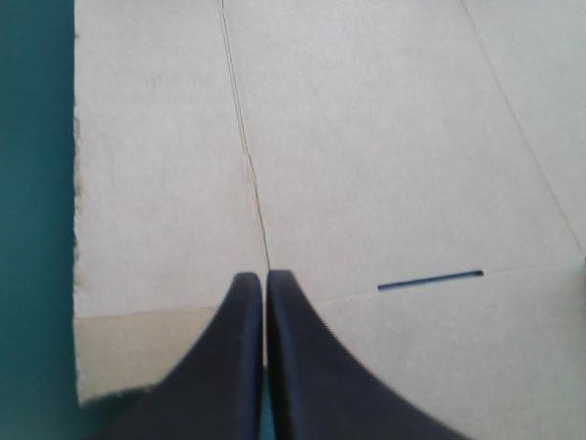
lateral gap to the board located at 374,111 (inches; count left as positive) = -2.9
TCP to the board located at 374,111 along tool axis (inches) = 8.3
